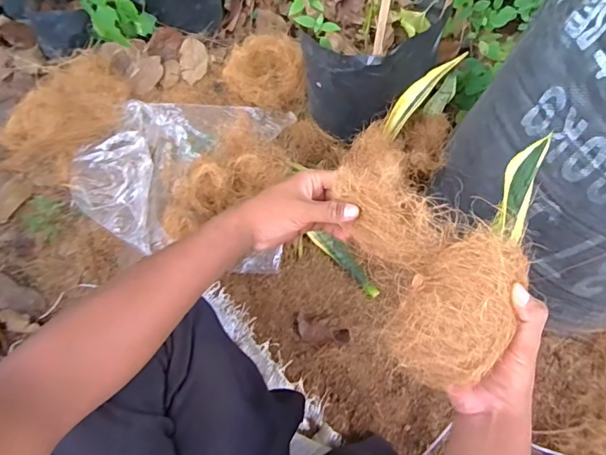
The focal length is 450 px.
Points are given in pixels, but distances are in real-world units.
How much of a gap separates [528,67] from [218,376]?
1.592 ft

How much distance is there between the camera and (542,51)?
486 mm

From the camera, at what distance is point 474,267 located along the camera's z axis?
1.162ft

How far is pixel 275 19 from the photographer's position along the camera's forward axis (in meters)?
0.965

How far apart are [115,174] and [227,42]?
0.380 metres

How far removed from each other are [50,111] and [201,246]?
0.493m

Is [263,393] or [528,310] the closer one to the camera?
[528,310]

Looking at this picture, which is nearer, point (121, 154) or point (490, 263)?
point (490, 263)

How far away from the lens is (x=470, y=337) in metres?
0.343

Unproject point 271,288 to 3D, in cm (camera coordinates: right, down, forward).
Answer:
(-5.0, 9.6, 70.7)

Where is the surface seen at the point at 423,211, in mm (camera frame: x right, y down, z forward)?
(109, -15, 404)

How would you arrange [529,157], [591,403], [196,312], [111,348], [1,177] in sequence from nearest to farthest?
[111,348], [529,157], [196,312], [591,403], [1,177]

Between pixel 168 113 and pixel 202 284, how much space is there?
0.515 metres

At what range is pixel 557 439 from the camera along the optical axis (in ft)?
1.929

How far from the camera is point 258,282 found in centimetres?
71.0

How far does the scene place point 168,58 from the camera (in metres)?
0.884

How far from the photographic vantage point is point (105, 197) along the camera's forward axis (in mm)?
774

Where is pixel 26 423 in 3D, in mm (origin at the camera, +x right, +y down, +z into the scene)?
(-202, 143, 326)

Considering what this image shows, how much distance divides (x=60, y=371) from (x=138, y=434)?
122 millimetres

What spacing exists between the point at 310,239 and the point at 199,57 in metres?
0.450

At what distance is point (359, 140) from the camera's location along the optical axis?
2.271 feet

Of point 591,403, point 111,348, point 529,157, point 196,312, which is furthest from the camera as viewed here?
point 591,403

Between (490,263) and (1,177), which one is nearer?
(490,263)
